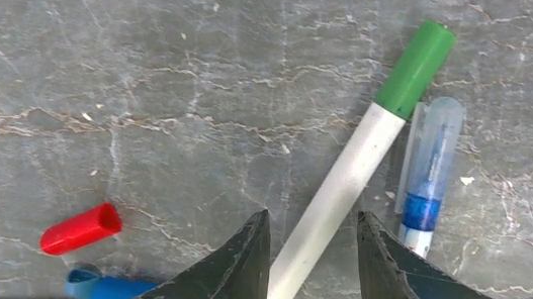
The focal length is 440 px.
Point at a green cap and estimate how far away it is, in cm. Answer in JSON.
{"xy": [432, 42], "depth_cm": 13.4}
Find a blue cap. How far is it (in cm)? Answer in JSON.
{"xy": [104, 293], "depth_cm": 16.6}
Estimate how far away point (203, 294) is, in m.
0.08
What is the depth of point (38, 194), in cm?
17.8
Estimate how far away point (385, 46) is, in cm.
14.6
